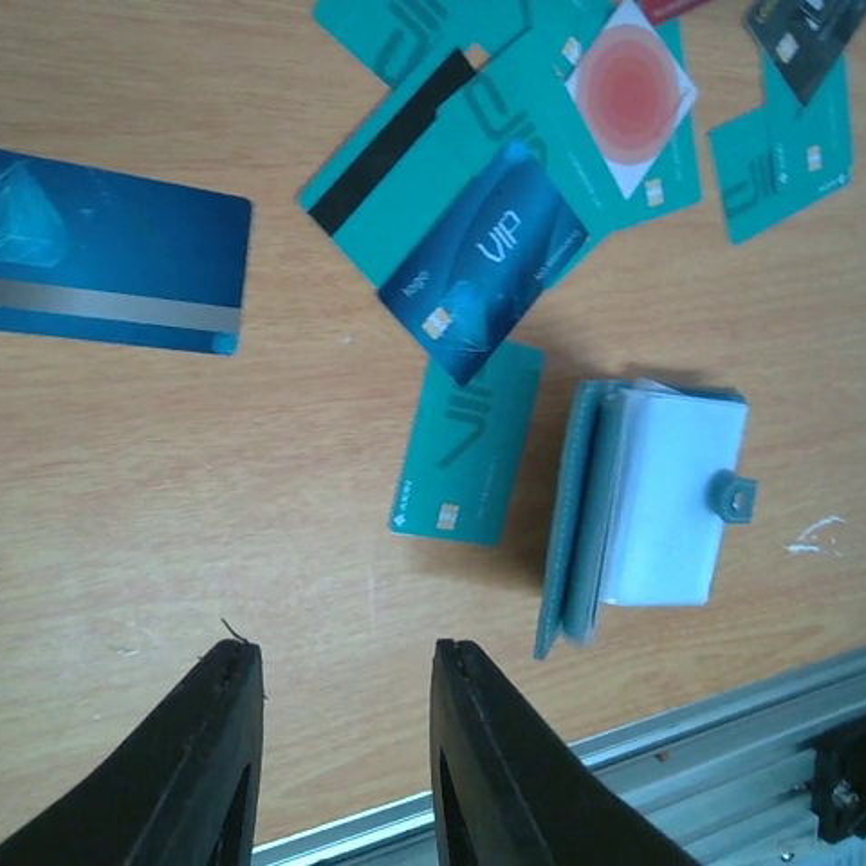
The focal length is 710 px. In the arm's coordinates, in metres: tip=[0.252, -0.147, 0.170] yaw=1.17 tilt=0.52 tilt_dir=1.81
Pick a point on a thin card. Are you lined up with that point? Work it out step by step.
Thin card: pixel (85, 253)
Spot straight below the gripper: (154, 458)
Offset right in the picture ≈ -0.019 m
Offset up in the picture ≈ 0.069 m
Picture right, in the arm's axes = (cos(yaw), sin(yaw)) = (cos(1.17), sin(1.17)) = (0.390, 0.921)
Picture up, in the arm's axes = (-sin(yaw), cos(yaw)) = (-0.921, 0.390)
Move = offset right × picture right + offset up × picture up = -0.019 × (0.390, 0.921) + 0.069 × (-0.921, 0.390) = (-0.071, 0.009) m
Target = tip + move = (0.252, -0.147) + (-0.071, 0.009) = (0.181, -0.138) m
Distance to move = √((-0.071)² + 0.009²) = 0.072 m
Lined up (within 0.02 m)? 0.072 ≥ 0.02, so no
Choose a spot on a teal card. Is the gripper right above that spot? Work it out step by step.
Teal card: pixel (469, 432)
Spot straight below the gripper: (154, 458)
Offset right in the picture ≈ 0.126 m
Offset up in the picture ≈ 0.003 m
Picture right, in the arm's axes = (cos(yaw), sin(yaw)) = (cos(1.17), sin(1.17)) = (0.390, 0.921)
Picture up, in the arm's axes = (-sin(yaw), cos(yaw)) = (-0.921, 0.390)
Move = offset right × picture right + offset up × picture up = 0.126 × (0.390, 0.921) + 0.003 × (-0.921, 0.390) = (0.046, 0.117) m
Target = tip + move = (0.252, -0.147) + (0.046, 0.117) = (0.298, -0.030) m
Distance to move = √(0.046² + 0.117²) = 0.126 m
Lined up (within 0.02 m)? 0.126 ≥ 0.02, so no
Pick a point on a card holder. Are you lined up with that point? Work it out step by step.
Card holder: pixel (590, 455)
Spot straight below the gripper: (154, 458)
Offset right in the picture ≈ 0.155 m
Offset up in the picture ≈ -0.002 m
Picture right, in the arm's axes = (cos(yaw), sin(yaw)) = (cos(1.17), sin(1.17)) = (0.390, 0.921)
Picture up, in the arm's axes = (-sin(yaw), cos(yaw)) = (-0.921, 0.390)
Move = offset right × picture right + offset up × picture up = 0.155 × (0.390, 0.921) + (-0.002) × (-0.921, 0.390) = (0.062, 0.142) m
Target = tip + move = (0.252, -0.147) + (0.062, 0.142) = (0.314, -0.005) m
Distance to move = √(0.062² + 0.142²) = 0.155 m
Lined up (within 0.02 m)? 0.155 ≥ 0.02, so no
